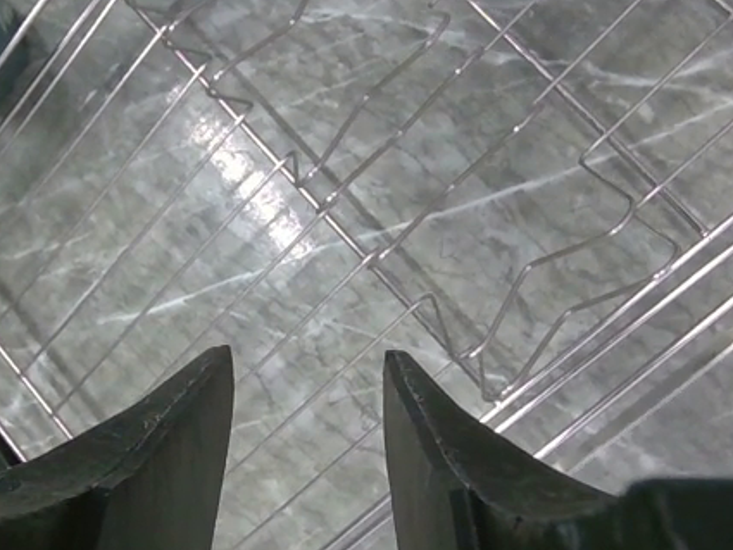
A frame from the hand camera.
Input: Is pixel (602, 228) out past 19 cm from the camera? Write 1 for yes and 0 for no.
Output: 1
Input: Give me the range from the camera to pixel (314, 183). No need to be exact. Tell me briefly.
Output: It's roughly 34 cm from the lens.
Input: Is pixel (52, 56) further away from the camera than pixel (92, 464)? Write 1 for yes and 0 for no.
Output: 1
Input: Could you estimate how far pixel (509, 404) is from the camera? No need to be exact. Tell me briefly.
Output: Estimated at 33 cm.
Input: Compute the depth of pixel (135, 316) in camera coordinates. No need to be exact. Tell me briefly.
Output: That's 37 cm.
